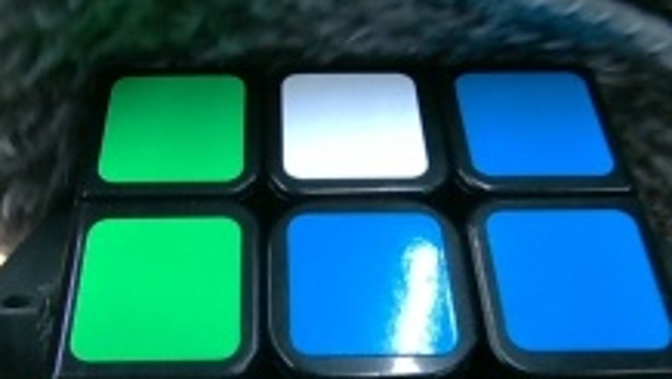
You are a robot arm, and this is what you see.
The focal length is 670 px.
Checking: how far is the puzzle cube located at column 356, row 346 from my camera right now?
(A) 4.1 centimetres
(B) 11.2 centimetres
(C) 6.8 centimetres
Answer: C
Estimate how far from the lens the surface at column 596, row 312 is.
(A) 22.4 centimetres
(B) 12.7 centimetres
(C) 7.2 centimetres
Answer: C
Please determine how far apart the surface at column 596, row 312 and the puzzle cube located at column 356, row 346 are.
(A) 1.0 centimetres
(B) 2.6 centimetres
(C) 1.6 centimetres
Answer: B
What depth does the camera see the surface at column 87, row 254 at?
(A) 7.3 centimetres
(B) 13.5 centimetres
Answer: A
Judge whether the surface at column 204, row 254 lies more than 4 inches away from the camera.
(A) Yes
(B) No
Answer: B
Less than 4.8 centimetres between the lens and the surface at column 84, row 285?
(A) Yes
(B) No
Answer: B
